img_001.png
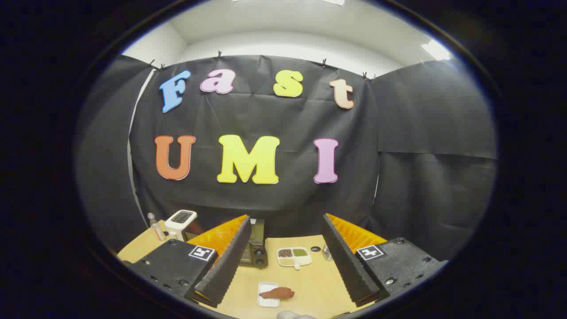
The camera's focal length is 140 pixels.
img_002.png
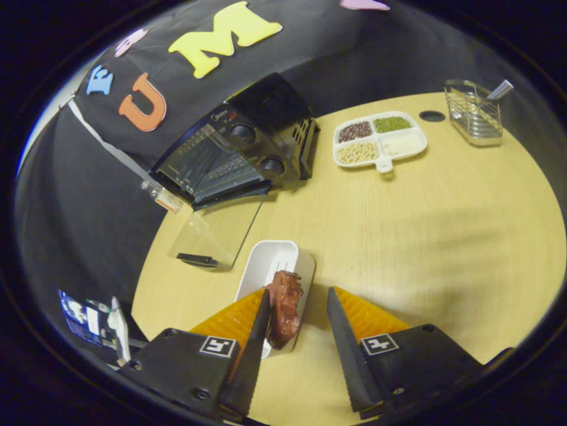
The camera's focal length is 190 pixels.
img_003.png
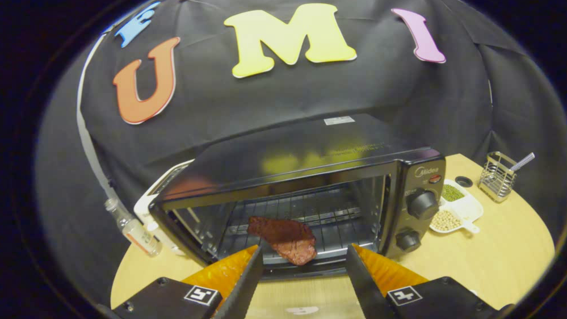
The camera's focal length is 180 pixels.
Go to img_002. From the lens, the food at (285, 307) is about 11 cm away.
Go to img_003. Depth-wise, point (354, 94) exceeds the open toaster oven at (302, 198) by 12 cm.
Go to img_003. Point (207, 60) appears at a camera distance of 44 cm.
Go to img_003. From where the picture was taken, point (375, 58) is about 42 cm away.
